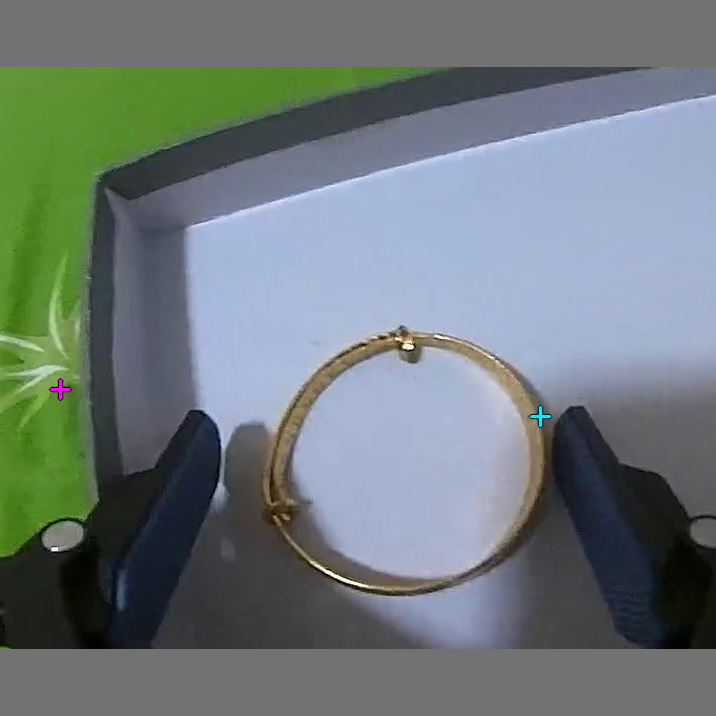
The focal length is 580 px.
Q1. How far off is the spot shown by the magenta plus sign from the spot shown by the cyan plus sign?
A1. 12.7 centimetres

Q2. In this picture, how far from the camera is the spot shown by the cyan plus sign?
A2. 12.9 centimetres

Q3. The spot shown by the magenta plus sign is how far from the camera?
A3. 14.9 centimetres

